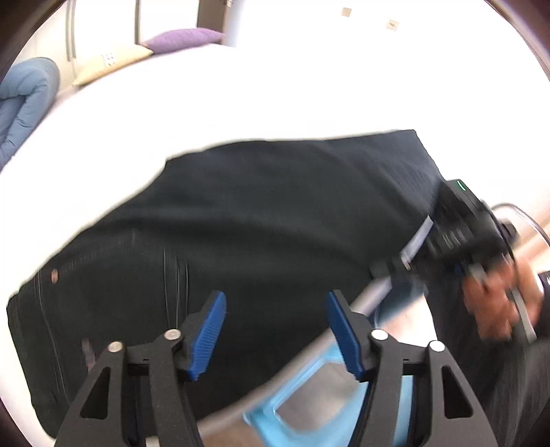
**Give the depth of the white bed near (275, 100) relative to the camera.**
35.2 cm

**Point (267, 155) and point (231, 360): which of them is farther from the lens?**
point (267, 155)

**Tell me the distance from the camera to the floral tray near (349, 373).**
not in frame

